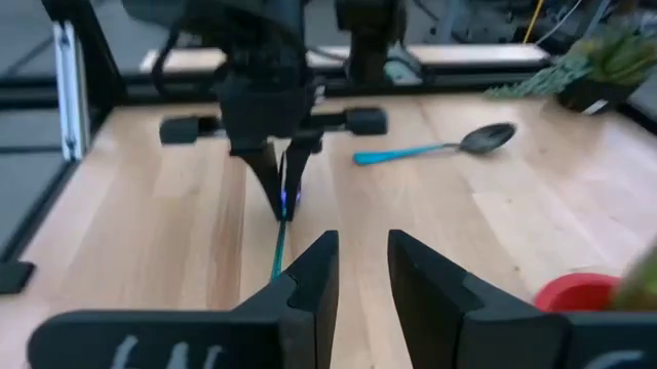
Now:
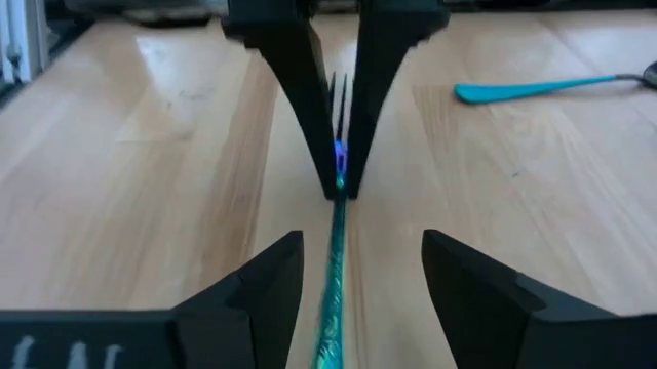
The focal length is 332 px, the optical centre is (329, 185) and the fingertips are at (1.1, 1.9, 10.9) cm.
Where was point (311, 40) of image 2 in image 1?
[268, 149]
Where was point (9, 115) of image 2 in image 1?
[76, 184]
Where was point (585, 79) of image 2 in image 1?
[427, 147]
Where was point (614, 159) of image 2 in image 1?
[434, 196]
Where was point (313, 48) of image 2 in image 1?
[270, 152]
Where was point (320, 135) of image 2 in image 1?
[272, 191]
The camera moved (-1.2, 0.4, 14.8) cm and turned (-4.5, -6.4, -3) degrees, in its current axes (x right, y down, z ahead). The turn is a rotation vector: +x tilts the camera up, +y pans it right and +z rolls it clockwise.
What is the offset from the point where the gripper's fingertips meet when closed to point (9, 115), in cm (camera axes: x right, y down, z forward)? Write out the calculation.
In image 1: (76, 184)
Lens distortion: small
Corrected for the turn = (76, 184) rotated by (4.5, 6.4, 3) degrees = (130, 147)
Shift in x = 130 - 9 = 121 px
Pixels from centre = 130 - 329 = -199 px
Depth = (focal length * move right - pixels from centre * move ahead) / shift = (332 * (-1.2) - (-199) * 14.8) / 121 = (-398.4 - (-2945.2)) / 121 = 2546.8 / 121 = 21.0 cm
Right of the camera ~ -20.5 cm
Down from the camera ~ -4.5 cm
Offset = (right, down, depth) - fingertips = (-20.5, -4.5, 21.0) - (1.1, 1.9, 10.9) = (-21.6, -6.4, 10.1) cm
Is that point where the fingertips would close? no
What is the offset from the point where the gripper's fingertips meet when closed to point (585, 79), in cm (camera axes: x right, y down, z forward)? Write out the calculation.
In image 1: (427, 147)
Lens distortion: small
Corrected for the turn = (427, 147) rotated by (4.5, 6.4, 3) degrees = (473, 125)
Shift in x = 473 - 585 = -112 px
Pixels from centre = 473 - 329 = 144 px
Depth = (focal length * move right - pixels from centre * move ahead) / shift = (332 * (-1.2) - 144 * 14.8) / (-112) = (-398.4 - 2131.2) / (-112) = -2529.6 / (-112) = 22.6 cm
Right of the camera ~ 17.7 cm
Down from the camera ~ -7.3 cm
Offset = (right, down, depth) - fingertips = (17.7, -7.3, 22.6) - (1.1, 1.9, 10.9) = (16.6, -9.2, 11.7) cm
Is that point where the fingertips would close? no
